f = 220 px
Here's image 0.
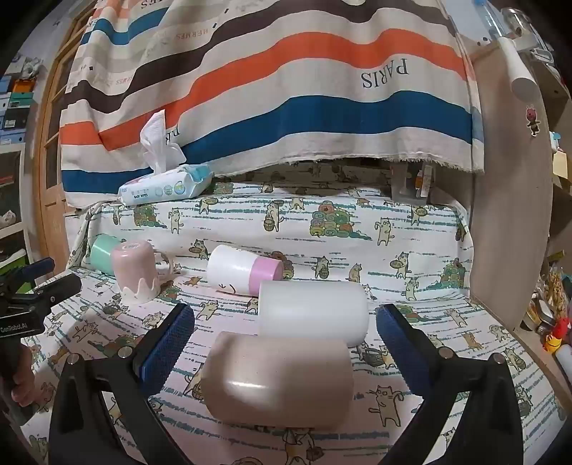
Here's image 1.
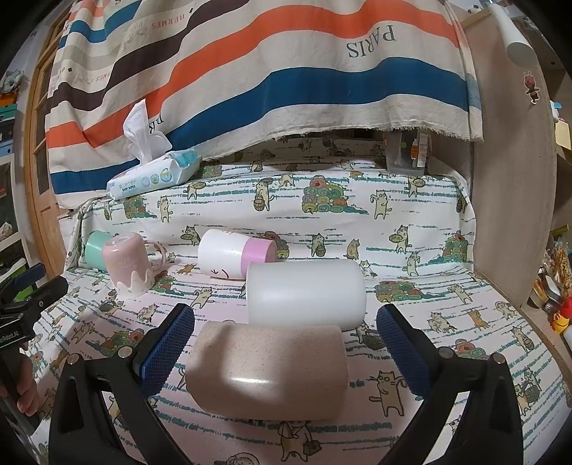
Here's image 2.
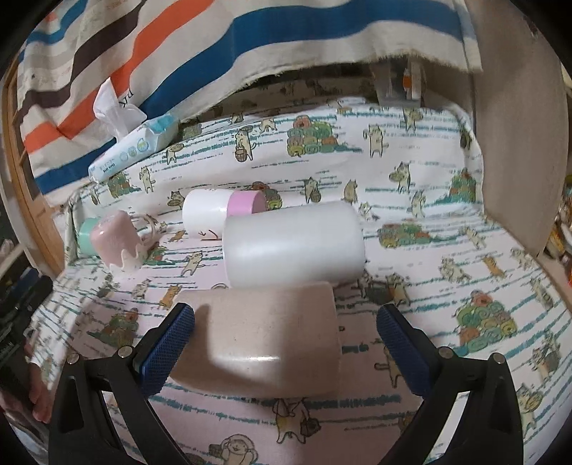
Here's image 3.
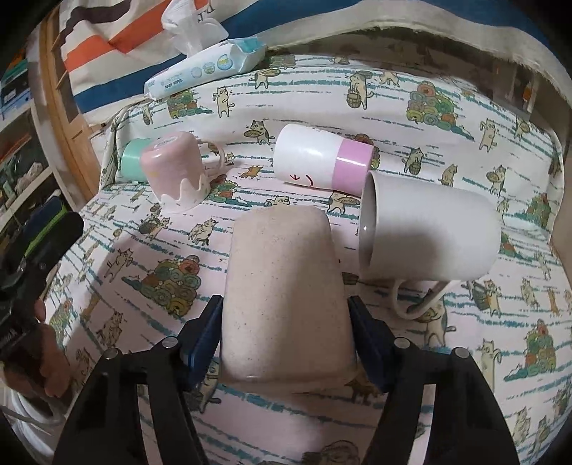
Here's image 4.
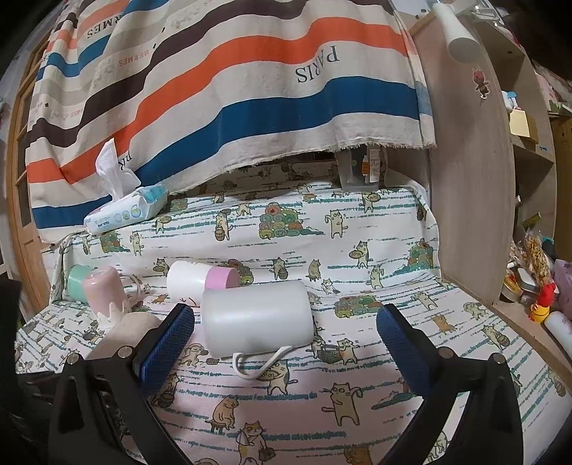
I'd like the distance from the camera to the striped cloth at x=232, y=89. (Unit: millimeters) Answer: 294 mm.
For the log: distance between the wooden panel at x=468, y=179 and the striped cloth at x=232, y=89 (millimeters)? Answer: 415 mm.
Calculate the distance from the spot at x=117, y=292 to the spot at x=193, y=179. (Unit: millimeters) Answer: 276 mm.
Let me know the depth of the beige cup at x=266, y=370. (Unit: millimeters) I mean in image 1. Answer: 115 mm.
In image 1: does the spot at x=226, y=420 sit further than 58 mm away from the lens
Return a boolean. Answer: True
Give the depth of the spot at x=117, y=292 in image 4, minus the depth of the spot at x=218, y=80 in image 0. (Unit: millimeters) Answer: -60 mm.
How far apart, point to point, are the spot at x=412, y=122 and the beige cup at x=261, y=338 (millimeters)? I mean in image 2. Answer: 354 mm.
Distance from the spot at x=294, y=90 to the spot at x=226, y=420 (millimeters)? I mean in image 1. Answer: 402 mm.
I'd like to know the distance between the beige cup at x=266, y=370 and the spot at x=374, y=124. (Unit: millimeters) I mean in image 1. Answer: 386 mm.
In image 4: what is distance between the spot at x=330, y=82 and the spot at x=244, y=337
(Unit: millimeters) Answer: 372 mm.
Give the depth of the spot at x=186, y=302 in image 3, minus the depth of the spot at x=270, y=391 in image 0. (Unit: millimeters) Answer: 57 mm.
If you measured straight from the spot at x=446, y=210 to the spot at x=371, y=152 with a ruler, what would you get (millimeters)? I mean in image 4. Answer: 178 mm.
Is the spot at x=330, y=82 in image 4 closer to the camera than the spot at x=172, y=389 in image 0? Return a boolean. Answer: False
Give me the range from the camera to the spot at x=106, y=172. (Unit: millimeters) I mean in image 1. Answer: 404 mm.
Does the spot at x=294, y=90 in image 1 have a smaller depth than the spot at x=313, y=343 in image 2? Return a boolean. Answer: False
